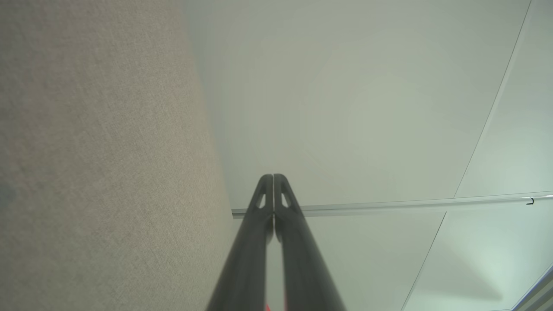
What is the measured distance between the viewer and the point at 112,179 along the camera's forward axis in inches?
6.32

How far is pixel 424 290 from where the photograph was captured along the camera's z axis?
1094 mm

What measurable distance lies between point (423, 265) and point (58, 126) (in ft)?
4.47

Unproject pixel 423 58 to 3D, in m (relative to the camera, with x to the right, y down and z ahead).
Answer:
(0.445, -0.326, 0.622)

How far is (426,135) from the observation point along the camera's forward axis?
74.8cm

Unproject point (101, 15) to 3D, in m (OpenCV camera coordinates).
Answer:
(-0.135, -0.116, 0.155)

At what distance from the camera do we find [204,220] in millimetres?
339

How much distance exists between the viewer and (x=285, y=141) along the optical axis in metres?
0.77

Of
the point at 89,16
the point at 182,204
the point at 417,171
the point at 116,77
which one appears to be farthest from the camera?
the point at 417,171

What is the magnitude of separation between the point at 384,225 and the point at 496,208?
18.03 inches

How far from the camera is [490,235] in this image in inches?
35.80

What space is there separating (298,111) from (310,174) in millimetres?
258

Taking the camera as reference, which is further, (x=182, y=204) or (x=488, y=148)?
(x=488, y=148)

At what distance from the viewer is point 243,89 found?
0.68 m

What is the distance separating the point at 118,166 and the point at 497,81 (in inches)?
39.41

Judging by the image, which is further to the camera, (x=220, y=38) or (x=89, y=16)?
(x=220, y=38)

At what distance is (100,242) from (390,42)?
2.536 ft

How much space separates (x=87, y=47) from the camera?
0.466 ft

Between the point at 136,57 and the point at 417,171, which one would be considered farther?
the point at 417,171

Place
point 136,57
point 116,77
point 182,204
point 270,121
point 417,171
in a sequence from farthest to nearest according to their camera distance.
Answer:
point 417,171
point 270,121
point 182,204
point 136,57
point 116,77

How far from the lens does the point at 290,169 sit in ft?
2.71

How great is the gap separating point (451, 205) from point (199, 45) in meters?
1.15

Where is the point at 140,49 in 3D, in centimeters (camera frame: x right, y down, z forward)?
(-13.3, -11.4, 20.2)
